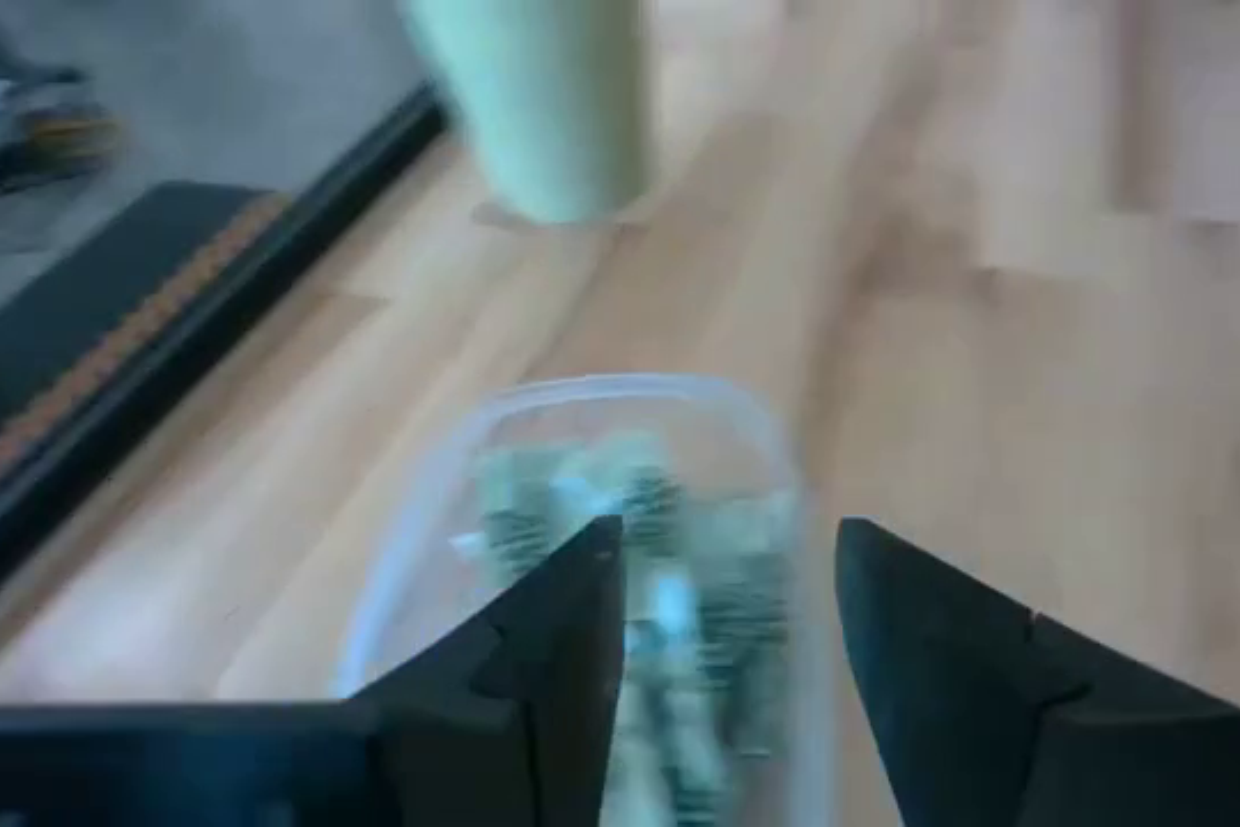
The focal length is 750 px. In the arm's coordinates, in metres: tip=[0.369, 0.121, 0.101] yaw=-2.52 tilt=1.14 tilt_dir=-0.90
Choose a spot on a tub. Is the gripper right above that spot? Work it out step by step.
Tub: at (611, 497)
Going straight down, the gripper lands at: (750, 701)
Gap right in the picture ≈ -0.027 m
Gap up in the picture ≈ 0.043 m
Picture right, in the arm's axes = (cos(yaw), sin(yaw)) = (cos(-2.52), sin(-2.52)) = (-0.813, -0.582)
Picture up, in the arm's axes = (-sin(yaw), cos(yaw)) = (0.582, -0.813)
Move = gap right × picture right + gap up × picture up = -0.027 × (-0.813, -0.582) + 0.043 × (0.582, -0.813) = (0.047, -0.019) m
Target = tip + move = (0.369, 0.121) + (0.047, -0.019) = (0.416, 0.102) m
Length of the move = √(0.047² + (-0.019)²) = 0.051 m
Lined up (within 0.02 m)? 0.051 ≥ 0.02, so no
